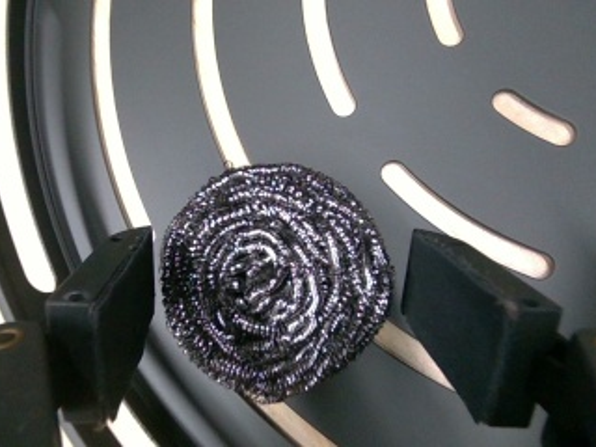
> How far is the dark fan-shaped tray at (421, 84) from where the picture was taken? Give it in centimeters. Roughly is fine. Format: JSON
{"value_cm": 13}
> How far is the round steel-wool scourer at (274, 287) from where the picture was taken? Give it in centimeters. Roughly is fine. Format: JSON
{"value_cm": 8}
> Is the round steel-wool scourer at (274, 287)'s width under 8 centimeters? Format: JSON
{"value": true}
